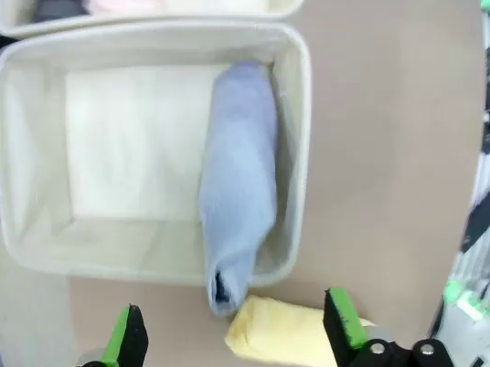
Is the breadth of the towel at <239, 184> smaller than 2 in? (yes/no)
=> no
